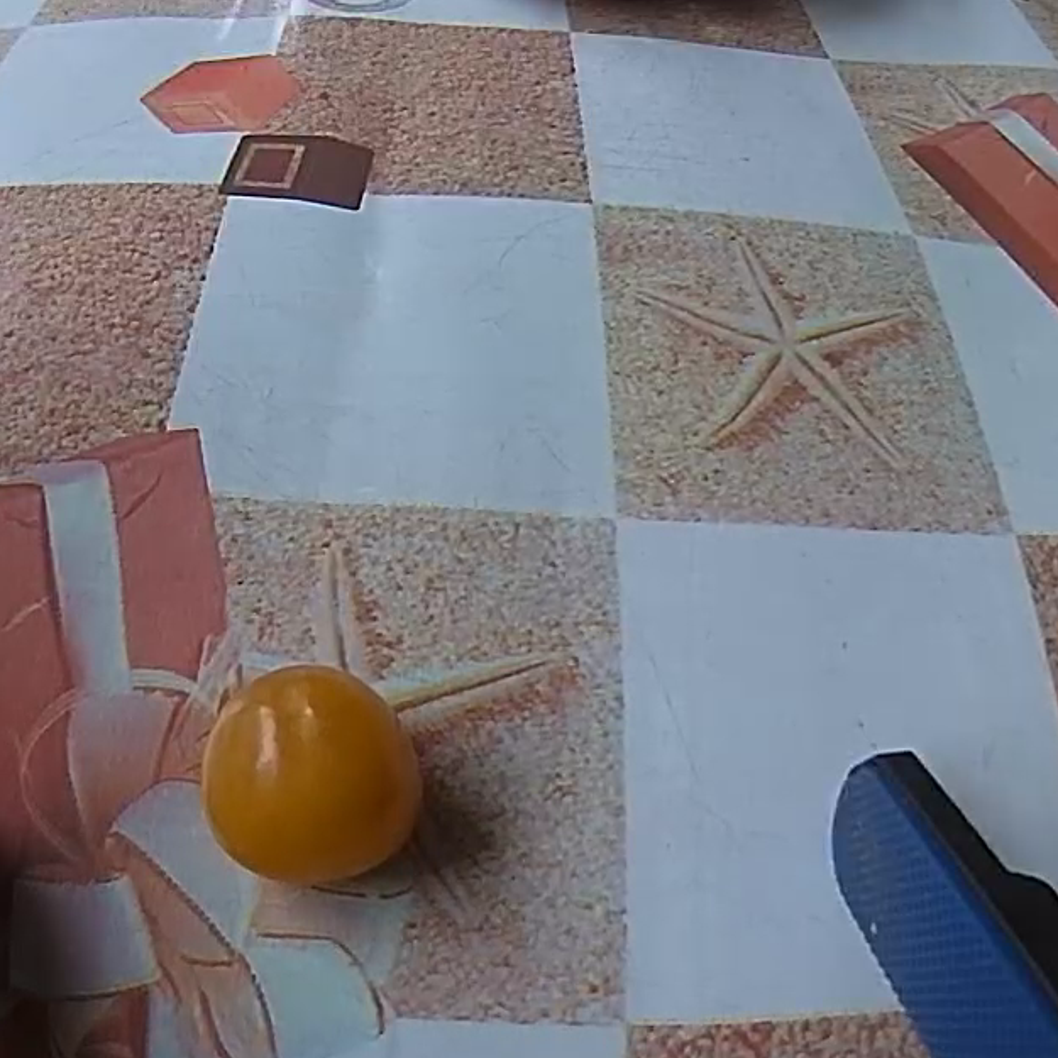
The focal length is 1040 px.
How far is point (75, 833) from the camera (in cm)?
11.2
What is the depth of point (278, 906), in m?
0.11
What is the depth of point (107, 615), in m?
0.13
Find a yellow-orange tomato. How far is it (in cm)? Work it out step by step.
Position in the image: (308, 772)
Opposite edges: (310, 664), (310, 882)
Apparent span = 882 − 664 = 218 px
Real span ≈ 2.2 cm
Depth = focal length × real span / apparent span = 1040 × 2.2 / 218 = 10.5 cm
